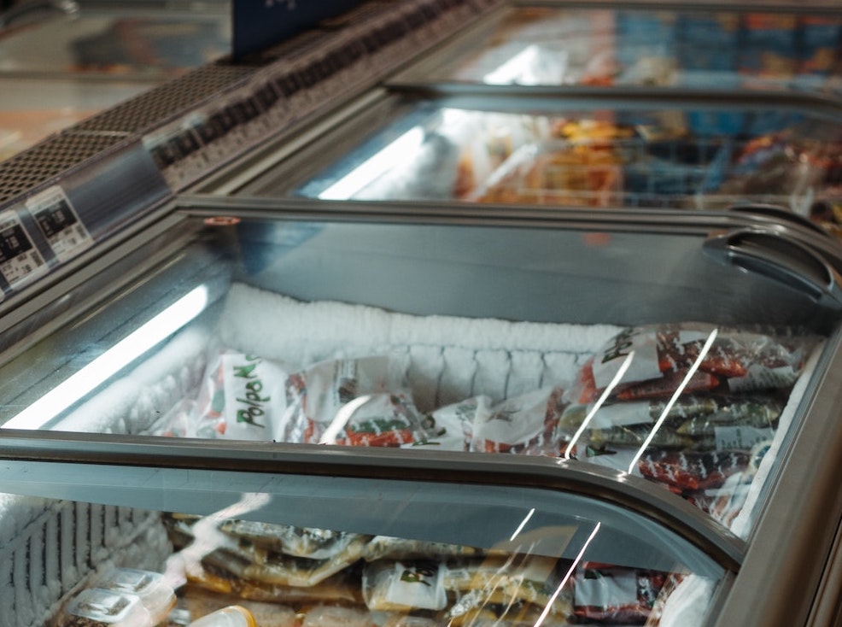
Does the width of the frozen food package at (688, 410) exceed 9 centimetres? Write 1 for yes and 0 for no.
1
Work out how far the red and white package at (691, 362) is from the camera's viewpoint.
175.2 centimetres
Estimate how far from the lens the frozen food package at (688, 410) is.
167.7 centimetres
